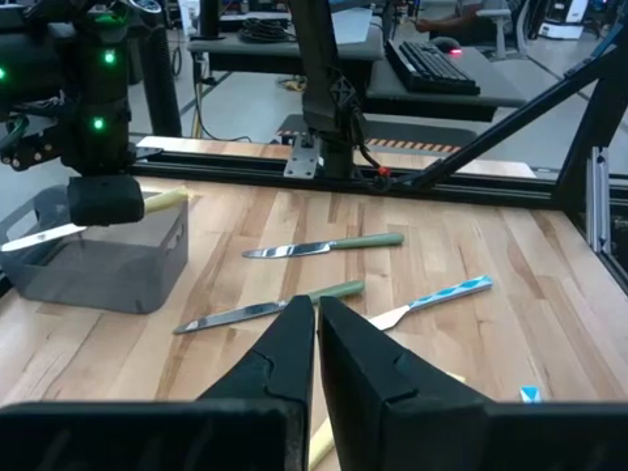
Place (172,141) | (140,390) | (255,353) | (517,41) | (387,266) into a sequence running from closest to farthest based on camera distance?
(255,353) → (140,390) → (387,266) → (172,141) → (517,41)

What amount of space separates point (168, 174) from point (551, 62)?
438.1 centimetres

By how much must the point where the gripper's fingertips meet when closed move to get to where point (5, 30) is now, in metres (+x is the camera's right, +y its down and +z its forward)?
(-0.214, -0.162, 0.164)

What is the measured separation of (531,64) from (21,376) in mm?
4577

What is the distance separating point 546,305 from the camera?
50.5 cm

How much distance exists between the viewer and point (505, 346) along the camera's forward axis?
0.448m

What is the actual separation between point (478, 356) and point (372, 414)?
0.410m

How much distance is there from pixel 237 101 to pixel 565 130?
8.479 feet

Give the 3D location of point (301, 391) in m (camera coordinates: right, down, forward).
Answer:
(-0.002, 0.022, 0.060)

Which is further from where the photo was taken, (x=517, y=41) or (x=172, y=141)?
(x=517, y=41)

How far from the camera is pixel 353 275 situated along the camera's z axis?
0.529 m

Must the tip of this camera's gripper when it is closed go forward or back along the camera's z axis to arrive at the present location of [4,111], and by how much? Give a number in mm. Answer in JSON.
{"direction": "forward", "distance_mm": 182}

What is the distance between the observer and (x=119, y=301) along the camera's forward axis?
437 millimetres

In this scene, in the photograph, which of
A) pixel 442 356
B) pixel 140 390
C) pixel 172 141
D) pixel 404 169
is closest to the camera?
pixel 140 390

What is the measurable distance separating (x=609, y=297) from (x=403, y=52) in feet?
2.865

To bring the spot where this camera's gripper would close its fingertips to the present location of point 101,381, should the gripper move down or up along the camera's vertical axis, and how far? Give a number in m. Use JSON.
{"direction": "down", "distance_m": 0.116}

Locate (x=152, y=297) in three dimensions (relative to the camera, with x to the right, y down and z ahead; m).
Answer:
(-0.173, 0.067, 0.439)

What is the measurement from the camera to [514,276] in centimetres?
54.7

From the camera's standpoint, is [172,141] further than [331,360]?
Yes

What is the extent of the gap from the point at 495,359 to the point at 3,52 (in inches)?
19.29

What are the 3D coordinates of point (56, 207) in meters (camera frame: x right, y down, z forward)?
(-0.335, -0.037, 0.522)

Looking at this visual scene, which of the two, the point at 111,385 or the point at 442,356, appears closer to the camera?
the point at 111,385

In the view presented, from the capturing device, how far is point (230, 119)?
128.82 inches

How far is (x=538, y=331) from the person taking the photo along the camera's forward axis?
470mm

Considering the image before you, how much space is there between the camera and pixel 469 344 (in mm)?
446

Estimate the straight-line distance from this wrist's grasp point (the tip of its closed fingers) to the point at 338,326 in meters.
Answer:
0.024

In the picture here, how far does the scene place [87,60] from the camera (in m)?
0.318
